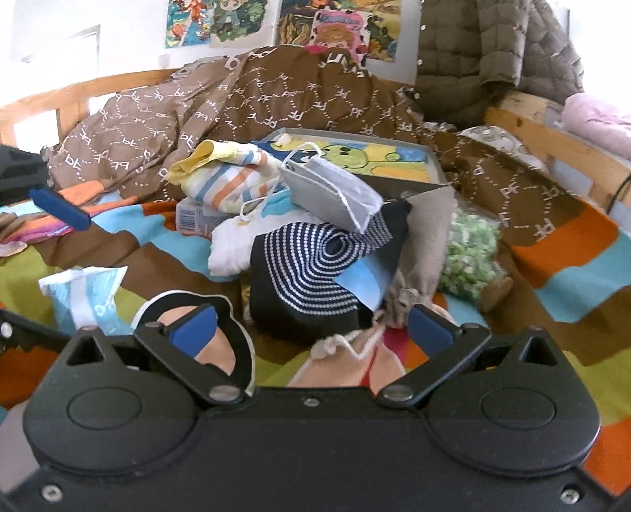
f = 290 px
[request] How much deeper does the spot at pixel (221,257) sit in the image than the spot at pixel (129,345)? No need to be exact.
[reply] About 193 mm
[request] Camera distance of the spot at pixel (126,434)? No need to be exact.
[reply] About 40 mm
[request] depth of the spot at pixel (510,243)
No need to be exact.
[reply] About 391 mm
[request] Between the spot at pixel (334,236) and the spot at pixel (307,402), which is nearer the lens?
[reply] The spot at pixel (307,402)
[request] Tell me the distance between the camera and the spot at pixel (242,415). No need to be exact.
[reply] About 53 mm
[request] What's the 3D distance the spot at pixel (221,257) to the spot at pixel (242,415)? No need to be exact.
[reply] About 234 mm
